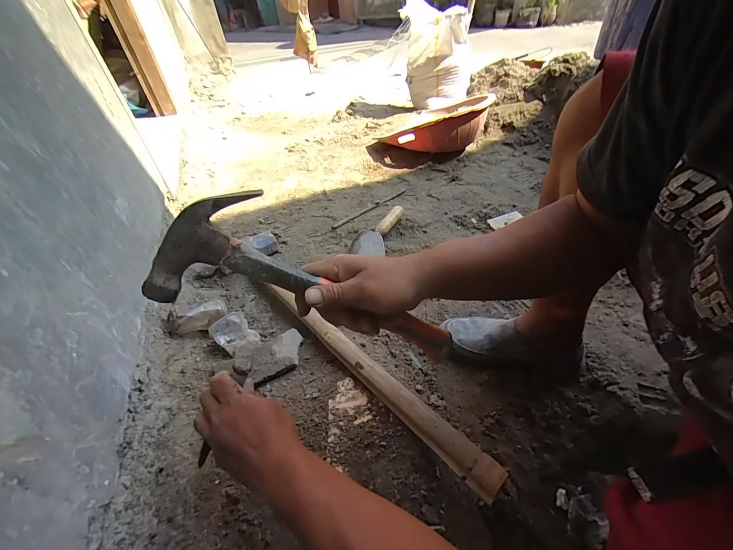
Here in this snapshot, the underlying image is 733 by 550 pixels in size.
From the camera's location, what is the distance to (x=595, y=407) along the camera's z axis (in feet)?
1.91

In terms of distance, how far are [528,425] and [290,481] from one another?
1.525 feet

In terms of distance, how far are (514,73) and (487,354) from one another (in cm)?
151.7

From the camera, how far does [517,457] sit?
53.5cm

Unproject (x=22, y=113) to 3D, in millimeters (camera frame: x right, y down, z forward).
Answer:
(-411, -193, 387)

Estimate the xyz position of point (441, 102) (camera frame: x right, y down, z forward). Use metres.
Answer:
(0.348, -0.800, 1.503)

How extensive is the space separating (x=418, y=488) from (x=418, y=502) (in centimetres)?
1.6

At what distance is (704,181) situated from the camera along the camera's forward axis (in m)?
0.20

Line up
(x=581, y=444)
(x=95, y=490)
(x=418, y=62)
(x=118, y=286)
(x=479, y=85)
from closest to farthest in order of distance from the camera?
(x=95, y=490) < (x=118, y=286) < (x=581, y=444) < (x=418, y=62) < (x=479, y=85)

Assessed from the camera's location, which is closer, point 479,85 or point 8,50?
point 8,50

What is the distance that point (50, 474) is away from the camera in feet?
0.84

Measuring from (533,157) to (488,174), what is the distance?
208mm

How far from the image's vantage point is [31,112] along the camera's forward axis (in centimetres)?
40.5

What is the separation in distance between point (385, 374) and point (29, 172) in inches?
20.05

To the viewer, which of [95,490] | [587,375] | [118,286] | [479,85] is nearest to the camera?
[95,490]

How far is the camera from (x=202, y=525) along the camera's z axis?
0.41 metres

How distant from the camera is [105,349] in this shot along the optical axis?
37.9cm

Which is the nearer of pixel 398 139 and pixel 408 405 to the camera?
pixel 408 405

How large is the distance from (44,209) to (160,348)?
11.30 inches

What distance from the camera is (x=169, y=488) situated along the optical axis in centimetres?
42.3

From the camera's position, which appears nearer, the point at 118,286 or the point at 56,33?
the point at 118,286

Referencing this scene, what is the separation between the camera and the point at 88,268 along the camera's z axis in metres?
0.40

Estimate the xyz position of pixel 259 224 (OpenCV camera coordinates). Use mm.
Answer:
(-318, -151, 962)
